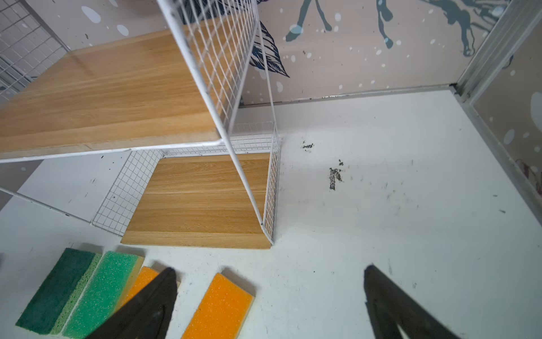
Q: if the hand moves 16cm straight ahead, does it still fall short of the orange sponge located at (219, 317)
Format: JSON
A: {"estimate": false}
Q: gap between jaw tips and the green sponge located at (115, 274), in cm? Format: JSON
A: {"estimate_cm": 37.2}
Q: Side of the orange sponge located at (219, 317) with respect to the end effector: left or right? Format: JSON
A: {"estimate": "left"}
